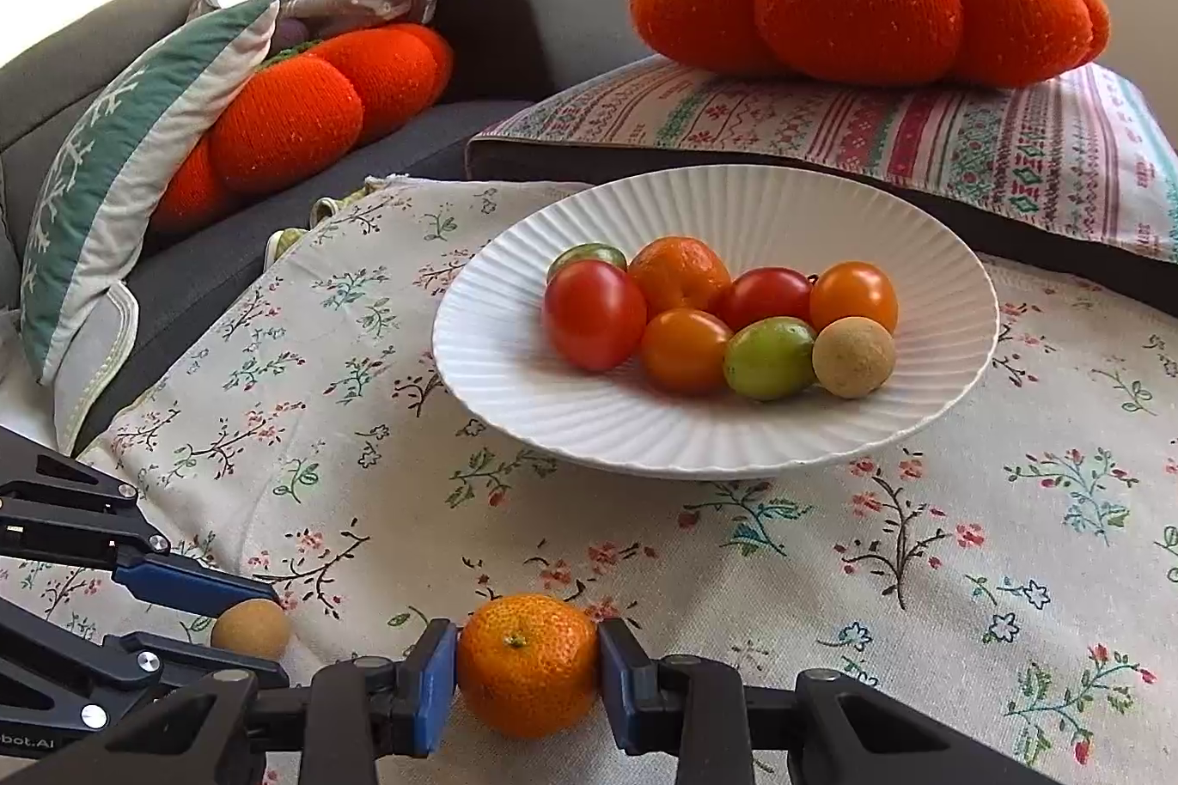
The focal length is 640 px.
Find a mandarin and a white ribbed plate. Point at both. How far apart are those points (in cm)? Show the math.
Mandarin: at (527, 662), depth: about 13.4 cm
White ribbed plate: at (497, 383), depth: about 21.6 cm
Offset in the image plane: about 7.3 cm
Depth offset = 21.6 - 13.4 = 8.2 cm
Distance = sqrt(offset in the image plane^2 + depth offset^2) = sqrt(7.3^2 + 8.2^2) = 11.0 cm
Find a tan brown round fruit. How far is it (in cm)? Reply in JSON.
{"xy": [251, 628], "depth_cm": 19.0}
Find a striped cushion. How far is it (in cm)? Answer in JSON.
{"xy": [961, 133], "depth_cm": 24.1}
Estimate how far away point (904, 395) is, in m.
0.165
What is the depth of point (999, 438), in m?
0.183
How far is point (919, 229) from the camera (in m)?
0.214
